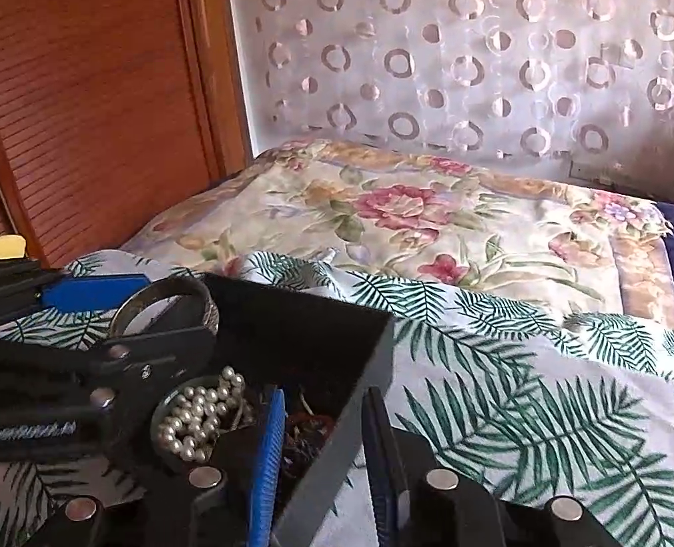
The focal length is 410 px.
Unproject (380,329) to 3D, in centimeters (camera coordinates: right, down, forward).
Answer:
(2.2, 2.8, 20.9)

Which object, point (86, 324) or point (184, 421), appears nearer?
point (184, 421)

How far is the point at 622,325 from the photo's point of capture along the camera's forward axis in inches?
23.40

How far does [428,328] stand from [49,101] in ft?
3.19

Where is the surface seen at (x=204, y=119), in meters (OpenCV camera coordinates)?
(-0.434, -0.516, 1.250)

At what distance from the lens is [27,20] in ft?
1.95

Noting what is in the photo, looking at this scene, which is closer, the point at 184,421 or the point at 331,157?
the point at 184,421

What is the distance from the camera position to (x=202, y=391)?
225 millimetres

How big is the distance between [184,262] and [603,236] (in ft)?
3.31

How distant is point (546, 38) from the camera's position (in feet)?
4.67

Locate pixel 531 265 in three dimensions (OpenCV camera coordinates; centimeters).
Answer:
(41.6, -2.1, 81.2)

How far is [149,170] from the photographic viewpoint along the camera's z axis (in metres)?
1.09

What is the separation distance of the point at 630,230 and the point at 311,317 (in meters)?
1.07

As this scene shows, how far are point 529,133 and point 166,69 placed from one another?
156.1 centimetres

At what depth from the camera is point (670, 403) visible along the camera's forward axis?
0.639 ft

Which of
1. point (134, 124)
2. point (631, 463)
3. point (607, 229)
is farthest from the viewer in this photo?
point (134, 124)

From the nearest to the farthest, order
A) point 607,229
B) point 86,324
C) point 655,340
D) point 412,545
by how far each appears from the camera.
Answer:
1. point 412,545
2. point 86,324
3. point 655,340
4. point 607,229

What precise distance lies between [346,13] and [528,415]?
2.03 metres

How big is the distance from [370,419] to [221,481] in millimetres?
44

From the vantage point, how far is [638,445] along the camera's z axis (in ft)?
0.58

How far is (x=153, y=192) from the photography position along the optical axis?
1.12m

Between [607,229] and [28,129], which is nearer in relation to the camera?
[28,129]

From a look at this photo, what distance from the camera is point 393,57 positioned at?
177.4 centimetres
